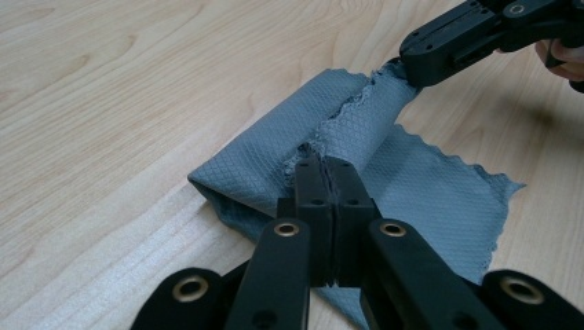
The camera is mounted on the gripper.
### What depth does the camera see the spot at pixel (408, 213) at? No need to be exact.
Approximately 16cm.

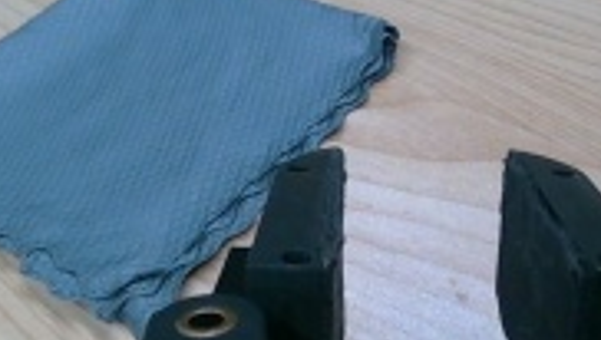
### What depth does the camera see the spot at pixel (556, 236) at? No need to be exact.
Approximately 8cm.

